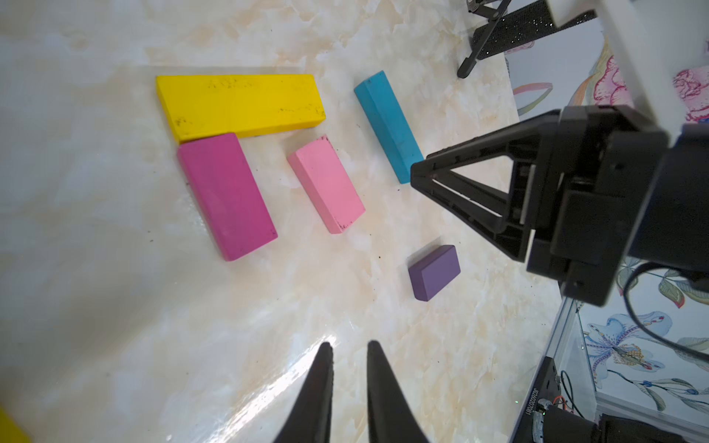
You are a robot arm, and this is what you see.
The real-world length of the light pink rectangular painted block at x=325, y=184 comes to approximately 0.06 meters.
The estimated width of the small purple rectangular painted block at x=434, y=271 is 0.03 meters.
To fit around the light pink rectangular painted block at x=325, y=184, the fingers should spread 0.03 meters.
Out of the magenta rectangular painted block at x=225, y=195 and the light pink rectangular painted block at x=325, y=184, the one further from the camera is the light pink rectangular painted block.
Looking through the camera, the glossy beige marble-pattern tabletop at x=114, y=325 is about 0.11 meters away.
